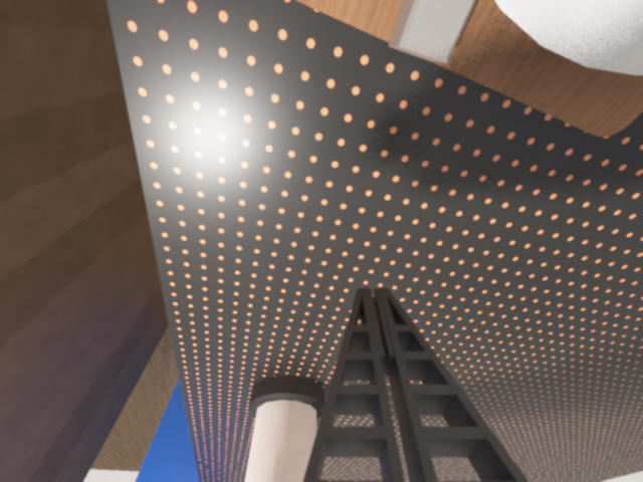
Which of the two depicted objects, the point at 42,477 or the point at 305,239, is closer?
the point at 305,239

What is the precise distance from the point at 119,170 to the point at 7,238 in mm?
276

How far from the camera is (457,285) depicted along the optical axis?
0.657 feet

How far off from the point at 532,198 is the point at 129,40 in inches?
8.76

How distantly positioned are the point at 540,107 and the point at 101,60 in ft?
2.381

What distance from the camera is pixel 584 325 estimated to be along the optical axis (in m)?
0.234

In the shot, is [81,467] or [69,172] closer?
[69,172]

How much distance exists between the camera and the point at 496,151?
13.7cm

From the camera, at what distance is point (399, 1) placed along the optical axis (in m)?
0.100

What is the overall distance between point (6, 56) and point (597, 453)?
116.6cm

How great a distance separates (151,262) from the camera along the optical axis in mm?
856

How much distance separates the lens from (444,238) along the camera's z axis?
0.564 feet

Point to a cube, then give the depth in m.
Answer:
(430, 27), 0.089 m

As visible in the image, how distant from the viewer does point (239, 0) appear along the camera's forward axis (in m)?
0.100

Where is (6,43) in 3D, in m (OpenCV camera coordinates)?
(-0.429, -0.269, 0.347)

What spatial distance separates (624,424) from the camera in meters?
0.389

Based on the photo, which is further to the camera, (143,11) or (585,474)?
(585,474)

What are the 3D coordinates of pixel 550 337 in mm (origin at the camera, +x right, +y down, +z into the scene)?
(220, 93, 245)
